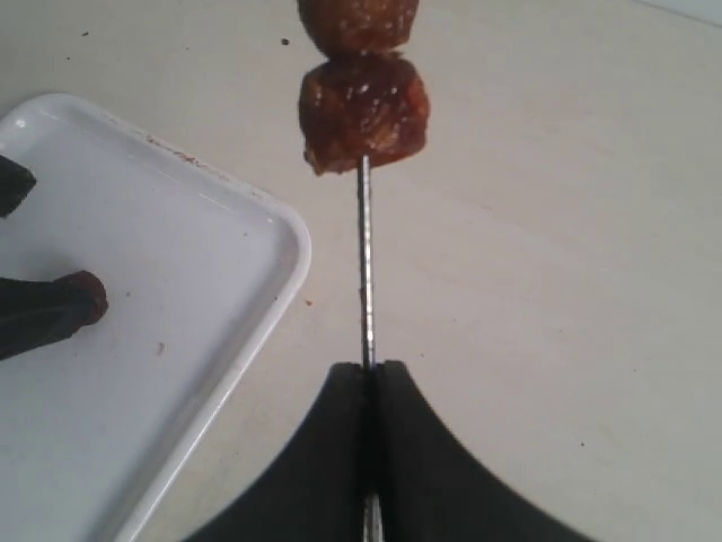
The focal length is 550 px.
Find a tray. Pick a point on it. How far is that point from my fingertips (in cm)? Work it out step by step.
Where the fingertips would meet: pixel (366, 404), depth ≈ 12.0 cm
Tray: pixel (199, 256), depth ≈ 27.3 cm
Forward = object depth − fingertip depth = 27.3 − 12.0 = 15.3 cm
Right of the fingertips ≈ -8.0 cm
Down from the fingertips ≈ -2.9 cm
Straight-line distance = √(forward² + right² + down²) = √(15.3² + (-8.0)² + (-2.9)²) = 17.5 cm
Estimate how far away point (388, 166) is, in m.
0.288
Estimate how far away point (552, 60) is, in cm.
31.0
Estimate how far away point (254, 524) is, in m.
0.064
